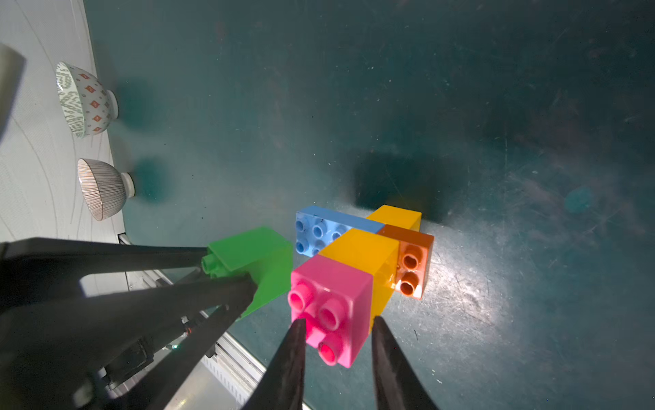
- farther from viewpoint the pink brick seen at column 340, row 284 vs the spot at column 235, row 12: the spot at column 235, row 12
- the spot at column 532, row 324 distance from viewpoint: 15.6 centimetres
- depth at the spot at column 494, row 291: 16.5 centimetres
